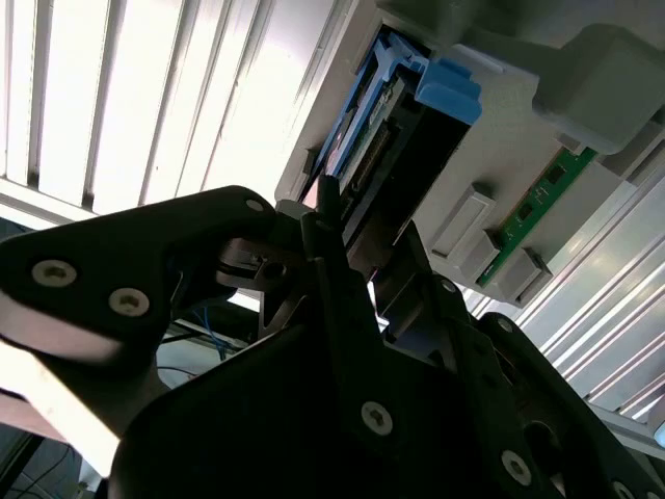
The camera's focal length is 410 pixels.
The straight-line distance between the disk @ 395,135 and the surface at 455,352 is 6.0 centimetres.
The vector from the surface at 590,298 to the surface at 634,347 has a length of 7.6 centimetres.
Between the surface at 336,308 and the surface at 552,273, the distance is 25.7 centimetres.
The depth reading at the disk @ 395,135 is 11.5 centimetres.
